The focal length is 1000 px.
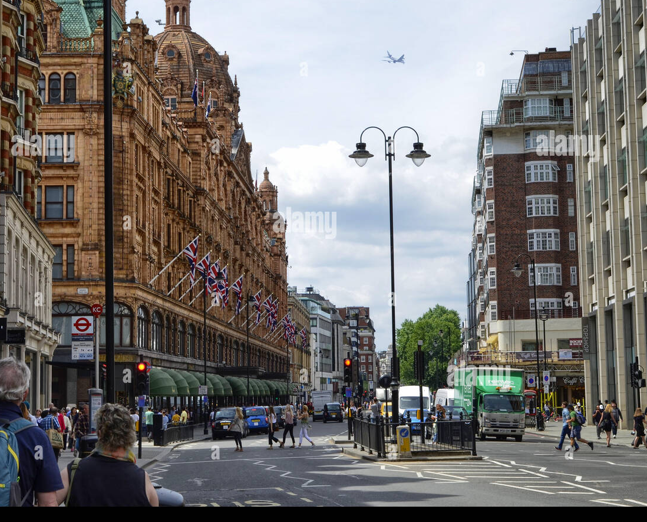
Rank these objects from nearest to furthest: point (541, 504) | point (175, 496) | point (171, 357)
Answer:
point (175, 496) → point (541, 504) → point (171, 357)

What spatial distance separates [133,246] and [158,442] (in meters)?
20.0

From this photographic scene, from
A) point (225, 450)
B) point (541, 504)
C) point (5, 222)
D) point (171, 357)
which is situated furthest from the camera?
point (171, 357)

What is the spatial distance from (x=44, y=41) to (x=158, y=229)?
14800mm

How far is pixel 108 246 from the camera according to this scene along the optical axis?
53.6ft

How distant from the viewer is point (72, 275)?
59024mm

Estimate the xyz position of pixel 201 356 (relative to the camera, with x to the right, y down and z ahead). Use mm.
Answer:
(-9657, 7574, 79539)

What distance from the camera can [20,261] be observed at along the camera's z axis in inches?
1452

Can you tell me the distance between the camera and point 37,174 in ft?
144

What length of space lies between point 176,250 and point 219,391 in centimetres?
1180

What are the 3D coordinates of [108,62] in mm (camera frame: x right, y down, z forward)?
(-3568, -3298, 16575)

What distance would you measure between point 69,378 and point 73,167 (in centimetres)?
1256

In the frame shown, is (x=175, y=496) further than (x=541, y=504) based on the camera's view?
No

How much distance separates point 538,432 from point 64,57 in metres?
34.9

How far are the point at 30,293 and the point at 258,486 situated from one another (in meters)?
22.6

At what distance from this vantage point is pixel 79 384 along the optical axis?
59.6 m

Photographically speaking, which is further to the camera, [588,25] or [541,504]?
[588,25]

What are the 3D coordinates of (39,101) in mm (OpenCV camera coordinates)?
(-12465, -6989, 43797)

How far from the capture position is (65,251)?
5882cm

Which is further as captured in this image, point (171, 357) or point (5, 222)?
point (171, 357)

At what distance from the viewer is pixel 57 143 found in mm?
58741

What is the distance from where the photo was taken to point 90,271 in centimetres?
5876

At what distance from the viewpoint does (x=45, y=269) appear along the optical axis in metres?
44.8
